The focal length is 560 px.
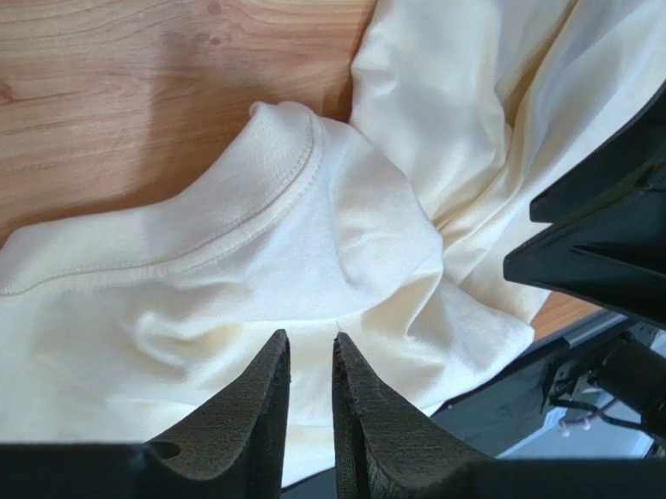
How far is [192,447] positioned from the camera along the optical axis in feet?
0.244

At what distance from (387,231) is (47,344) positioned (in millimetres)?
145

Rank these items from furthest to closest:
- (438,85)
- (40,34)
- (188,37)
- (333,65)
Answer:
(438,85) → (333,65) → (188,37) → (40,34)

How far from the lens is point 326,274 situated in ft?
0.732

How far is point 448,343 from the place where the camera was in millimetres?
290

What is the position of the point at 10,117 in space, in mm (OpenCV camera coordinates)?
(-108, -44, 183)

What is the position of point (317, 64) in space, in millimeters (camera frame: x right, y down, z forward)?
(-7, -79, 243)

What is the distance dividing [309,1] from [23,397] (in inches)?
7.68

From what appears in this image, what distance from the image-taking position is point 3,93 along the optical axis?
17.9cm

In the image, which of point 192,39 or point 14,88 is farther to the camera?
point 192,39

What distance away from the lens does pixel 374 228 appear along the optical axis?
0.779 ft

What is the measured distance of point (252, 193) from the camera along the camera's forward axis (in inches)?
7.85

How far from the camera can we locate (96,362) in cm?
21.5

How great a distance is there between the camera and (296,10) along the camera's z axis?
226mm

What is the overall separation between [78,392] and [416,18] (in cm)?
21.9

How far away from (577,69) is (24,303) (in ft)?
1.080

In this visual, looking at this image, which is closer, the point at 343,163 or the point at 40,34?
the point at 40,34

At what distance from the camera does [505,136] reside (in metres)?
0.338

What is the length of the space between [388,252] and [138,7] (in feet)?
0.442

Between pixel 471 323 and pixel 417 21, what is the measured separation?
158mm

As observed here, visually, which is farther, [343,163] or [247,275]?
[343,163]

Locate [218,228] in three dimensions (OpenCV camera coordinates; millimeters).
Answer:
(-42, -7, 201)

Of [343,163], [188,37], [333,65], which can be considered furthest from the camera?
[333,65]
